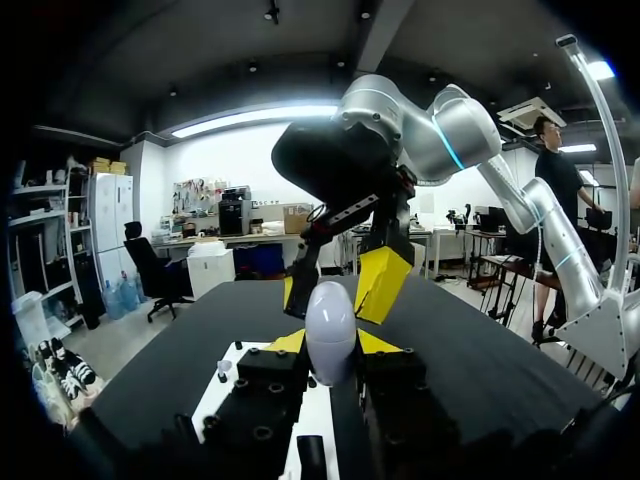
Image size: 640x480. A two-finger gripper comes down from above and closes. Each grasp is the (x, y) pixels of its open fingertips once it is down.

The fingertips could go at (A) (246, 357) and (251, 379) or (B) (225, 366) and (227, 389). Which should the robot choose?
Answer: B

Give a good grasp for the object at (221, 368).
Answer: [[204, 378], [250, 375]]

